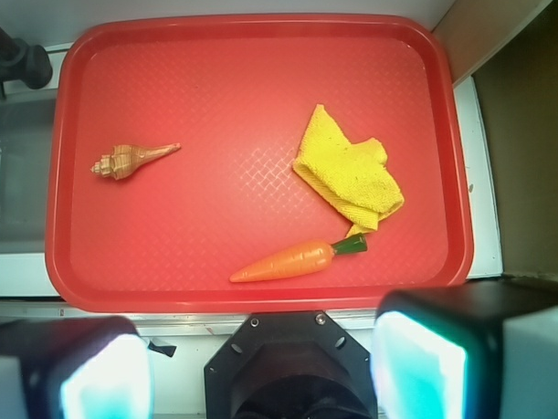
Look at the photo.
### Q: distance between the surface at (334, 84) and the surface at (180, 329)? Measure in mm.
Approx. 290 mm

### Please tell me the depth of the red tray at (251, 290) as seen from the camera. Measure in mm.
Approx. 281 mm

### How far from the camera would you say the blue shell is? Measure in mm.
No blue shell visible

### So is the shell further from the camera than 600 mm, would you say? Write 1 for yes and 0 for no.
0

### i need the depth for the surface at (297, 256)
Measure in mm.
Approx. 275 mm

